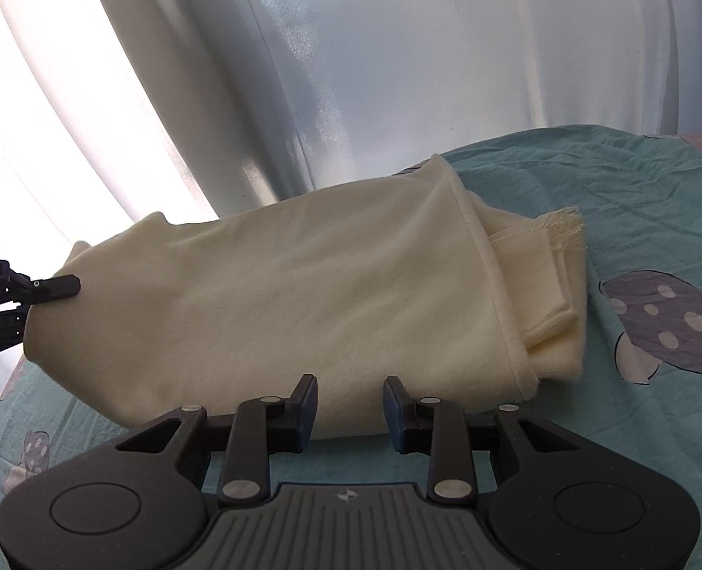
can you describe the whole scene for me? a bundle of cream fabric sits folded on a teal sheet printed with spotted shapes, with light coming through pale curtains behind it. a dark two-fingered gripper fills the bottom of the view, and part of another black gripper is at the left edge, by the end of the fabric.
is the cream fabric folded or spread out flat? folded up
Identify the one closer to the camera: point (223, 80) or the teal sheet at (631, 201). The teal sheet at (631, 201).
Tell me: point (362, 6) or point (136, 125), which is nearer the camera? Point (362, 6).
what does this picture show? a folded cream-coloured piece of fabric lying on a teal patterned sheet, with a black gripper in front and pale curtains behind.
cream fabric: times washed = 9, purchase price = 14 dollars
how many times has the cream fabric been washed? the cream fabric has been washed 9 times.
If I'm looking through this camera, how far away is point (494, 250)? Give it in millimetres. About 232 mm.
